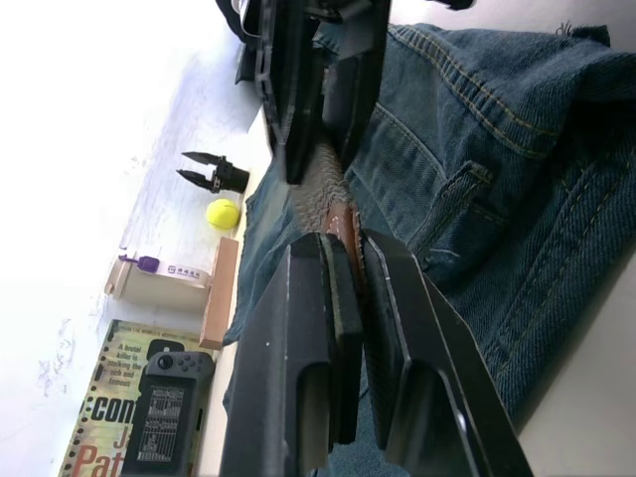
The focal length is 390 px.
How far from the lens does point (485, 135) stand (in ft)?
0.480

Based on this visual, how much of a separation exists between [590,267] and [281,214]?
35.7cm

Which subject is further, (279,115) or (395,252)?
(279,115)

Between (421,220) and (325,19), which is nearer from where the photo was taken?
(325,19)

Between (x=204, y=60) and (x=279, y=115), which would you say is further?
(x=204, y=60)

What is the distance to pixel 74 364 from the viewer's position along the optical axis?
58.6cm

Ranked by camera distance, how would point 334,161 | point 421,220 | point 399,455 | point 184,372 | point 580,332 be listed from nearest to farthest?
point 399,455, point 580,332, point 334,161, point 421,220, point 184,372

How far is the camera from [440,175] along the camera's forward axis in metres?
0.181

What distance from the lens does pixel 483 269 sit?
0.499ft

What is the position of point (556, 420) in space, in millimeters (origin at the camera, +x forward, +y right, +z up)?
(111, 70, -53)

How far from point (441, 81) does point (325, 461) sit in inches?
7.24

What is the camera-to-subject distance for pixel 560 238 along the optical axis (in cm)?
12.5

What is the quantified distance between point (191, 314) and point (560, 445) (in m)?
0.622

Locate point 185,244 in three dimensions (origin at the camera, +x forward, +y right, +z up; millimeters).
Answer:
(748, -251, -14)

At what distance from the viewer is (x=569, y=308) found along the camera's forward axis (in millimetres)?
117

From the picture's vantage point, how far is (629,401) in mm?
96

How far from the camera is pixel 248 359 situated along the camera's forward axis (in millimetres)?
62

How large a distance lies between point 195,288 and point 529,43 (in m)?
0.587

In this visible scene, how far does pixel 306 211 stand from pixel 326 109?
5.1 centimetres

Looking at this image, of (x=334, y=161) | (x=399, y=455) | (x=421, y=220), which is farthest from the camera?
(x=421, y=220)

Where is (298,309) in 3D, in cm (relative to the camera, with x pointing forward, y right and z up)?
(6.4, -0.3, -1.2)

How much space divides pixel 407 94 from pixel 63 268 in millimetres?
659

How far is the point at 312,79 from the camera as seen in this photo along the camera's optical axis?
5.73 inches
